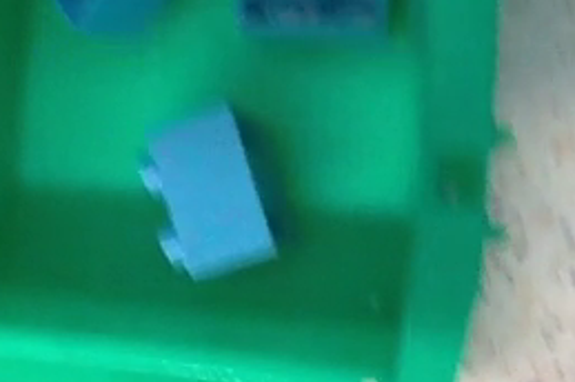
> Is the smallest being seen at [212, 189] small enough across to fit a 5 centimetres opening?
Yes.
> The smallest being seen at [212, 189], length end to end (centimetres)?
3 centimetres.
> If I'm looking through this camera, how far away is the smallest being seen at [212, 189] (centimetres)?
18 centimetres.
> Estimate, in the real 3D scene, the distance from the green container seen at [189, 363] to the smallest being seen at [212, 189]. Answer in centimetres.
4 centimetres.
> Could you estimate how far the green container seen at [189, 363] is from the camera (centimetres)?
17 centimetres.
